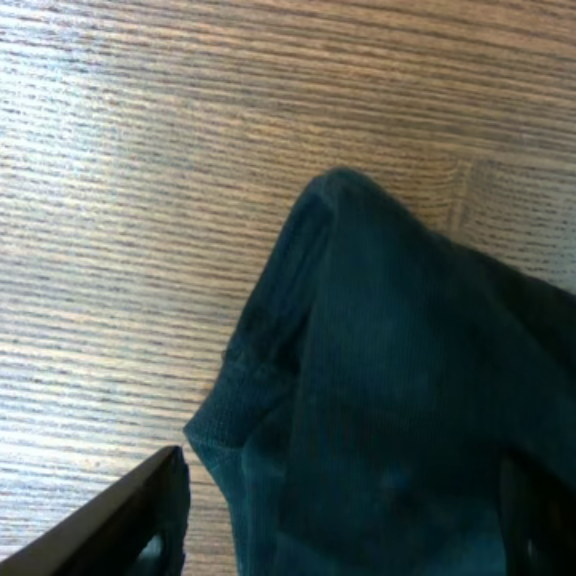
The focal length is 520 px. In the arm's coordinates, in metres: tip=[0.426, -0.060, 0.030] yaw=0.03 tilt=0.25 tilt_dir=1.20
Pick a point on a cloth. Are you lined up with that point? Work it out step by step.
Cloth: at (420, 367)
Spot straight below the gripper: (334, 417)
Gap right in the image ≈ 0.019 m
Gap up in the image ≈ 0.011 m
Image right, in the arm's axes = (cos(yaw), sin(yaw)) = (cos(0.03), sin(0.03)) = (1.000, 0.030)
Image up, in the arm's axes = (-sin(yaw), cos(yaw)) = (-0.030, 1.000)
Move = gap right × image right + gap up × image up = 0.019 × (1.000, 0.030) + 0.011 × (-0.030, 1.000) = (0.019, 0.012) m
Goal = tip + move = (0.426, -0.060) + (0.019, 0.012) = (0.445, -0.048) m
Length of the move = √(0.019² + 0.012²) = 0.022 m
Lined up (within 0.02 m)? 0.022 ≥ 0.02, so no
